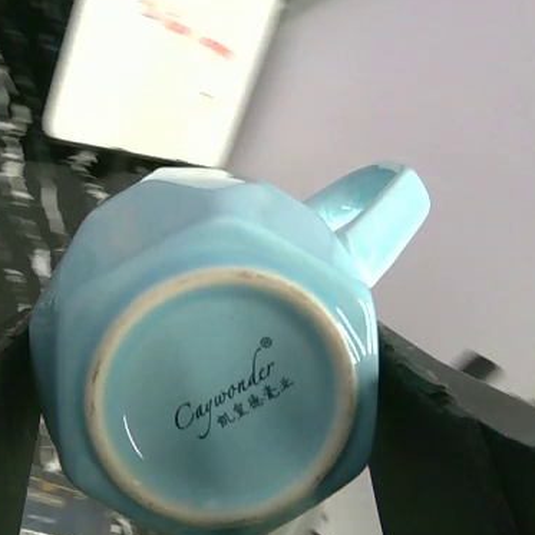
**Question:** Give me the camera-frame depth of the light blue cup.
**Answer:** In this image, the depth of the light blue cup is roughly 97 mm.

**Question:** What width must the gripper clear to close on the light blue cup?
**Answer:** The light blue cup has a width of 64 mm.

